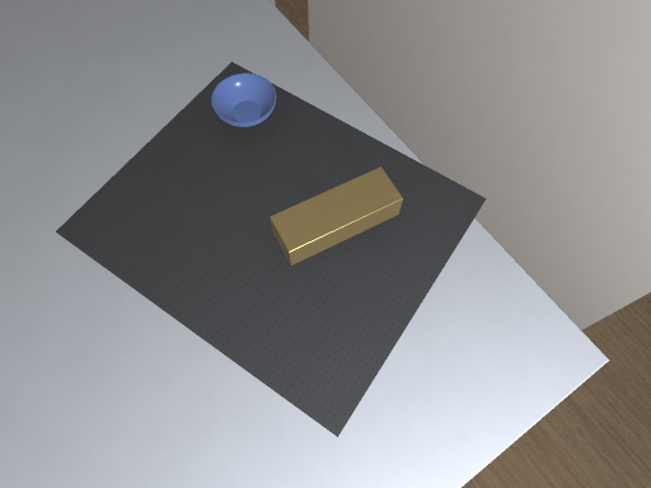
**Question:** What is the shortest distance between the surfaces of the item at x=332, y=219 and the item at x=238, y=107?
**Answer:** 5.8in

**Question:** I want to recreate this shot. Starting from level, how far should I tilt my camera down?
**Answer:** 65°

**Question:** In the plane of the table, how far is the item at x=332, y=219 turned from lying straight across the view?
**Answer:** 28°

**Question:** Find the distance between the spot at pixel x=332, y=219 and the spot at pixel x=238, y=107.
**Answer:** 9.8in

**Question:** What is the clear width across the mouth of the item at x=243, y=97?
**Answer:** 3.4in

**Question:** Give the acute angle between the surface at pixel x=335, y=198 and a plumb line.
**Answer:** 90°

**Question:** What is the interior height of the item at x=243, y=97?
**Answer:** 1.2in

